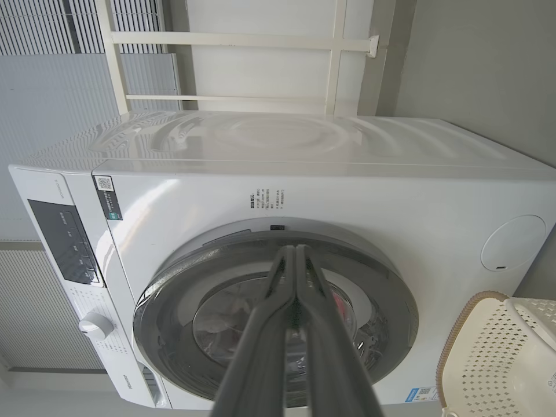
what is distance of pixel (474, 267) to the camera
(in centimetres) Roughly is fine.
40
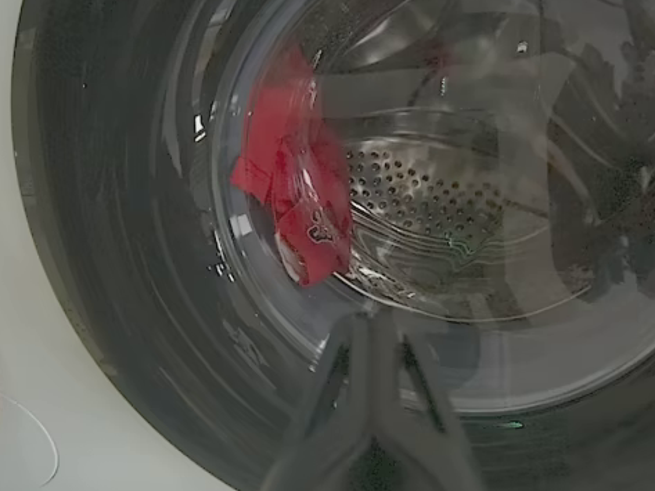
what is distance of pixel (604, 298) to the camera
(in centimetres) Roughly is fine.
41
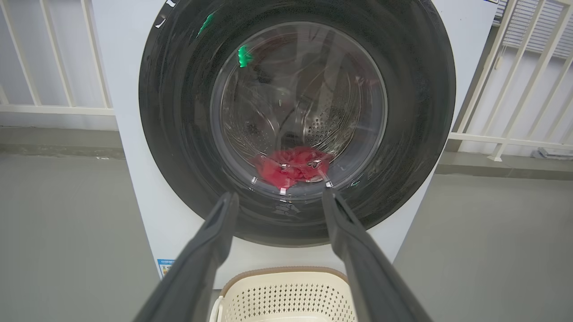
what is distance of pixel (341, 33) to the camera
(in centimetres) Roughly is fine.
30
